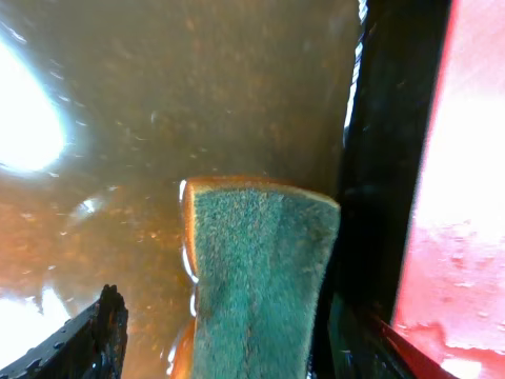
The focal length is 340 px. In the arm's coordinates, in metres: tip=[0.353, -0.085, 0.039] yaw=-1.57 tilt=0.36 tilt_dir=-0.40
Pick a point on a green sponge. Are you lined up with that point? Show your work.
Green sponge: at (261, 224)
Where the gripper would land: (217, 282)
Offset right in the picture ≈ 0.015 m
Offset up in the picture ≈ 0.019 m
Picture right, in the arm's axes = (cos(yaw), sin(yaw)) = (cos(-1.57), sin(-1.57)) = (0.001, -1.000)
Picture up, in the arm's axes = (-sin(yaw), cos(yaw)) = (1.000, 0.001)
Move = offset right · picture right + offset up · picture up = 0.015 · (0.001, -1.000) + 0.019 · (1.000, 0.001) = (0.019, -0.015) m
Target = tip + move = (0.353, -0.085) + (0.019, -0.015) = (0.372, -0.100) m
Distance to move = √(0.019² + (-0.015)²) = 0.024 m
Lined up (within 0.02 m)? 0.024 ≥ 0.02, so no
